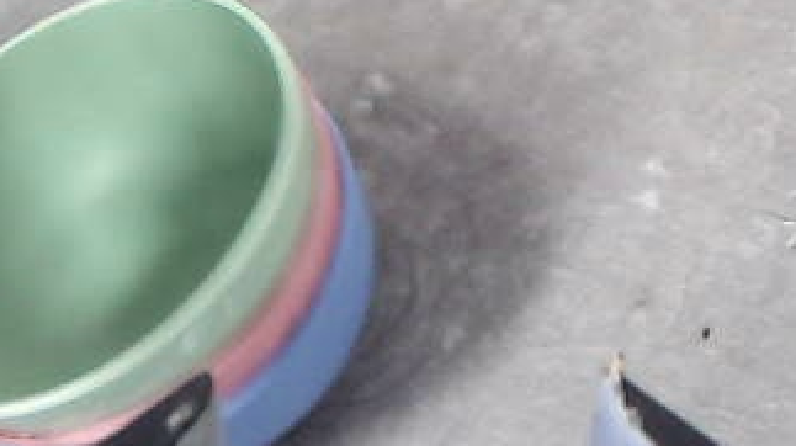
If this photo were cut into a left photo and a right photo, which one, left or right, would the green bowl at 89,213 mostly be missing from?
right

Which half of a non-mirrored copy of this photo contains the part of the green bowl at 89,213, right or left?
left

